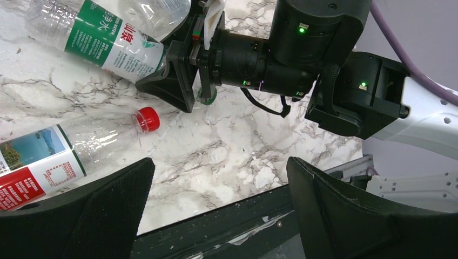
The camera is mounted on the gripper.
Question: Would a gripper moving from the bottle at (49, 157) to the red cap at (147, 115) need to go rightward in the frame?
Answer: yes

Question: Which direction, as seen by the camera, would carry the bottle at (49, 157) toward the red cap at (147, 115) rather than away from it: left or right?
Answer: right

